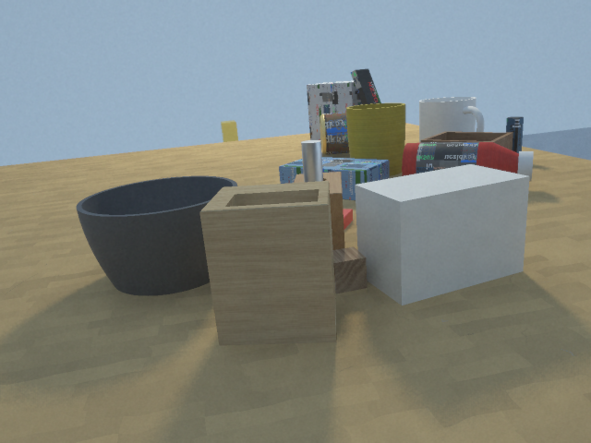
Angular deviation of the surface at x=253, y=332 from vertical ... 0°
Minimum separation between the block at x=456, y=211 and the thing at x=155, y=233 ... 0.085 m
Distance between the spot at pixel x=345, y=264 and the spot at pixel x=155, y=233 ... 0.119 m
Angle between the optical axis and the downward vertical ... 73°
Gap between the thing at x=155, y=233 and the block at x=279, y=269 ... 0.027 m
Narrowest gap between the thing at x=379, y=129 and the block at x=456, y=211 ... 0.251 m
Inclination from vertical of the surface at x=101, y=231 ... 5°
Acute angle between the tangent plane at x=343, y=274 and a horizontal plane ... 90°
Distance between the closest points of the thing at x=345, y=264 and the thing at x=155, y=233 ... 0.068 m
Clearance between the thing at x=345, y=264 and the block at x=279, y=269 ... 0.006 m
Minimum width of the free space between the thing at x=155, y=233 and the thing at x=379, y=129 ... 0.260 m
